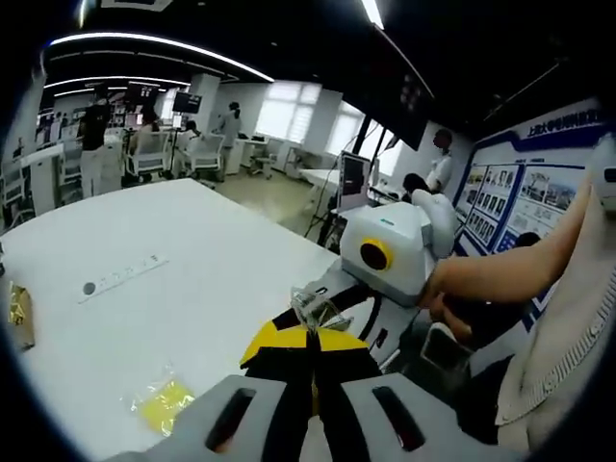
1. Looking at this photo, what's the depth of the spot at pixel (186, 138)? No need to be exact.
approx. 250 cm
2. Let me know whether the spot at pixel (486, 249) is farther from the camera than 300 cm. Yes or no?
no
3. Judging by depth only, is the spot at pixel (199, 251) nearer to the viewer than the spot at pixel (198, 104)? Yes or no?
yes
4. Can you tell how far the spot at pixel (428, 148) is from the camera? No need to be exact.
approx. 374 cm
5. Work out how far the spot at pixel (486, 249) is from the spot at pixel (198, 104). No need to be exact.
approx. 490 cm
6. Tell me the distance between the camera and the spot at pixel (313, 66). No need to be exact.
approx. 348 cm
